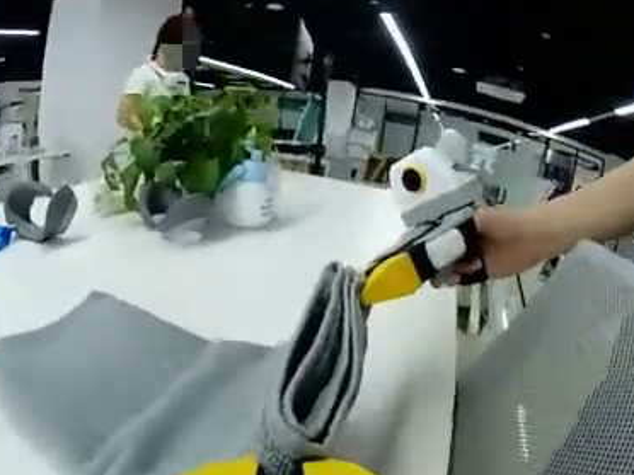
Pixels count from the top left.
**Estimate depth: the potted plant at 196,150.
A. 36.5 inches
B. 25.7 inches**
B.

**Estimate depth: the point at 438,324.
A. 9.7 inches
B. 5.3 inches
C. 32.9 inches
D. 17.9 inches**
D.

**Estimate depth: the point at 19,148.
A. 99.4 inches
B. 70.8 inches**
A.

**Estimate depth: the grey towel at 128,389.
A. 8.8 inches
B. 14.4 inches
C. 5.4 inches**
A.

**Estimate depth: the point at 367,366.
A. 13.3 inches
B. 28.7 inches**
A.

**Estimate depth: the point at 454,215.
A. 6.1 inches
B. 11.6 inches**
B.

